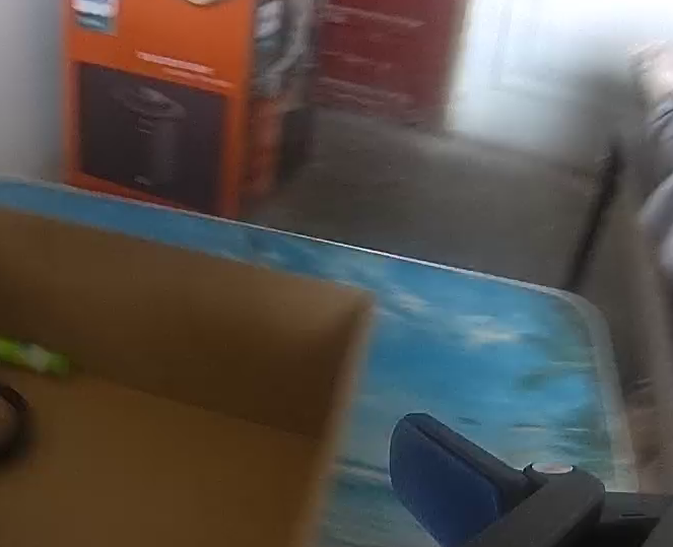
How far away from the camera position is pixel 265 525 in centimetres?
39.0

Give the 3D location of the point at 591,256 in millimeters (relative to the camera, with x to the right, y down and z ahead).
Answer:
(535, -31, 1518)

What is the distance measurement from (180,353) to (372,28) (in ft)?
5.708

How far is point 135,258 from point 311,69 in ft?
4.355

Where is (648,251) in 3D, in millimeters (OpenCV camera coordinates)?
(352, -21, 799)

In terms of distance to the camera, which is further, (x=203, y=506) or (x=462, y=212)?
(x=462, y=212)

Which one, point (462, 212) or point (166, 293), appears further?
point (462, 212)

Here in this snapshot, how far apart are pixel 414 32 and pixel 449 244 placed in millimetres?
685

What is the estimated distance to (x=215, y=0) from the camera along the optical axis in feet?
4.114

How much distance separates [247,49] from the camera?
128.9cm

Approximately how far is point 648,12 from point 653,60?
30.64 inches

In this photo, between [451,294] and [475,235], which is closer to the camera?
[451,294]

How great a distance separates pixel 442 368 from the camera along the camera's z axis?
1.746 feet

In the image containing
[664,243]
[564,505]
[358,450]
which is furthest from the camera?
[664,243]

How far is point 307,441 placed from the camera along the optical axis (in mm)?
448

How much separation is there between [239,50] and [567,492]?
128.9cm

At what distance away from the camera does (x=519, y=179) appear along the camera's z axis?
1.966 meters

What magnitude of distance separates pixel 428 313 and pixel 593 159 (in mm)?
1639

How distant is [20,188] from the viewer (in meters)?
0.650

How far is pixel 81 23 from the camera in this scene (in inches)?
53.74

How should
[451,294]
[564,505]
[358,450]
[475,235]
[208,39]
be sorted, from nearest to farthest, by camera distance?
[564,505] < [358,450] < [451,294] < [208,39] < [475,235]

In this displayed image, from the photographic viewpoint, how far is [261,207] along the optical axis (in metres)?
1.617

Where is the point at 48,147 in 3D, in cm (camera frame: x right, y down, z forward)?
(-63.2, -28.0, 157.6)
